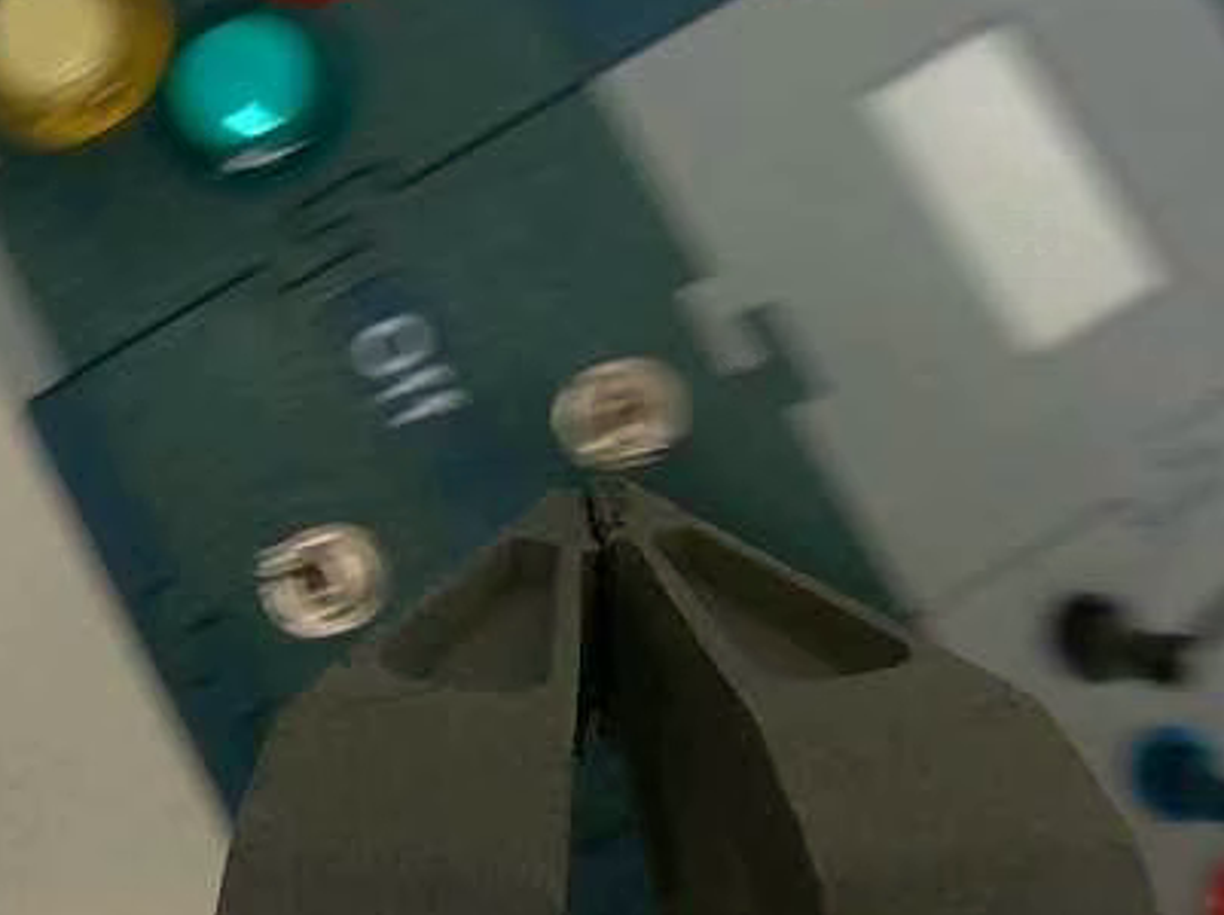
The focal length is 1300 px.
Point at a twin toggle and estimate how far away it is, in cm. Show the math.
Position in the image: (621, 416)
Endpoints: (550, 414), (691, 414)
Size in pixels = 691 - 550 = 141 px
True size ≈ 2.2 cm
Depth = focal length × true size / size in pixels = 1300 × 2.2 / 141 = 20.3 cm
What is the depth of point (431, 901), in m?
0.070
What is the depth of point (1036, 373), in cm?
20.4
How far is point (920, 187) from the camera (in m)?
0.208
